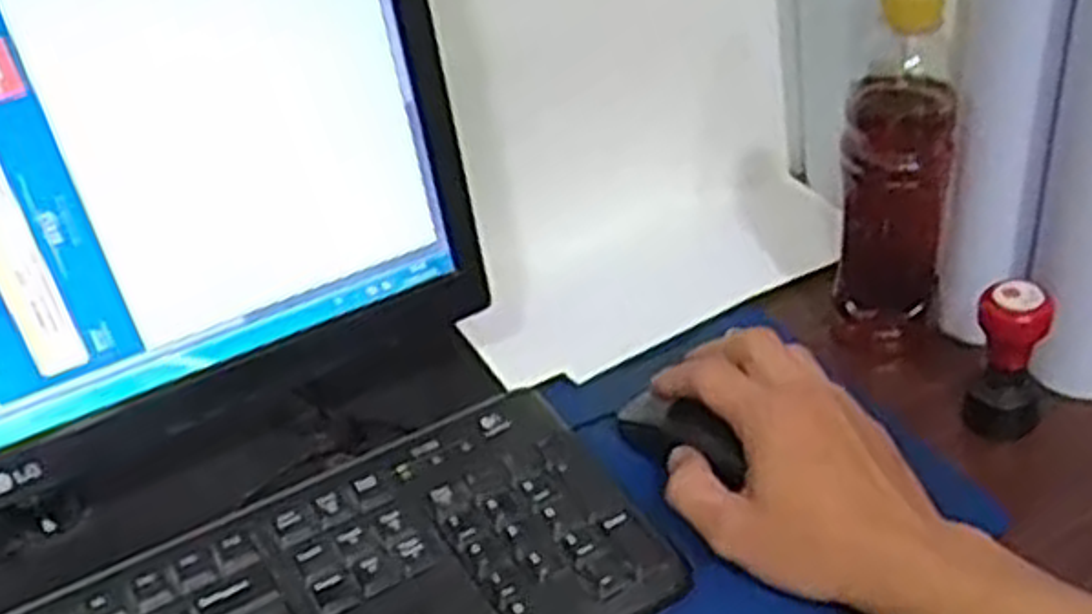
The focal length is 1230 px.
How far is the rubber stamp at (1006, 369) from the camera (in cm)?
59.6
